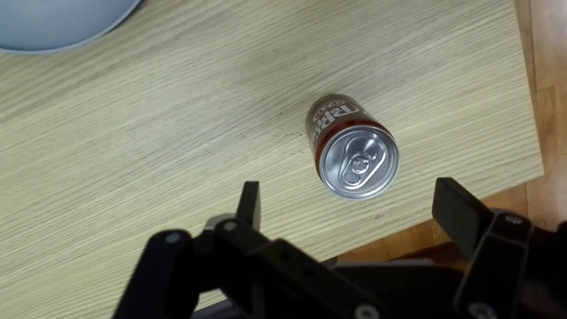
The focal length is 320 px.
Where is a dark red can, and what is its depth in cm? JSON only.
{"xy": [343, 129], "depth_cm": 20.6}
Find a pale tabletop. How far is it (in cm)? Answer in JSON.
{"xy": [177, 133], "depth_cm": 32.0}
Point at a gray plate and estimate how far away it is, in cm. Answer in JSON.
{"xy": [57, 22], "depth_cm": 27.6}
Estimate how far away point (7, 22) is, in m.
0.274
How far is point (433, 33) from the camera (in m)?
0.288
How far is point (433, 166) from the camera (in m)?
0.334
